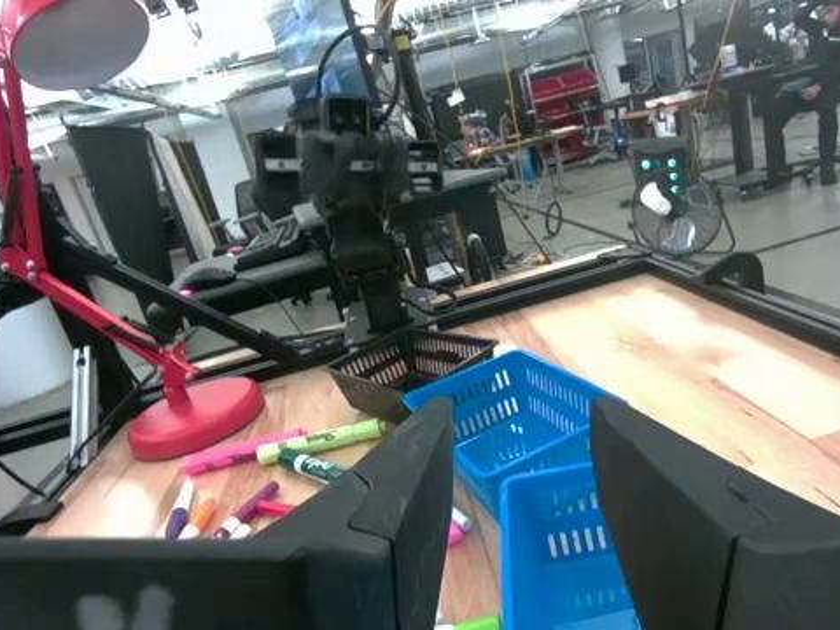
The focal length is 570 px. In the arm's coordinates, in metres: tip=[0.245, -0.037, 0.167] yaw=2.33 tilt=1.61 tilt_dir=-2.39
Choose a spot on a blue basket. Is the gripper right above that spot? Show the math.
Blue basket: pixel (564, 594)
Where the gripper would land: below the image
Gap right in the image ≈ 0.006 m
Gap up in the image ≈ 0.144 m
Image right, in the arm's axes = (cos(yaw), sin(yaw)) = (cos(2.33), sin(2.33)) = (-0.688, 0.725)
Image up, in the arm's axes = (-sin(yaw), cos(yaw)) = (-0.725, -0.688)
Move = gap right · image right + gap up · image up = 0.006 · (-0.688, 0.725) + 0.144 · (-0.725, -0.688) = (-0.109, -0.095) m
Goal = tip + move = (0.245, -0.037) + (-0.109, -0.095) = (0.136, -0.132) m
Length of the move = √((-0.109)² + (-0.095)²) = 0.145 m
Lined up (within 0.02 m)? 0.145 ≥ 0.02, so no
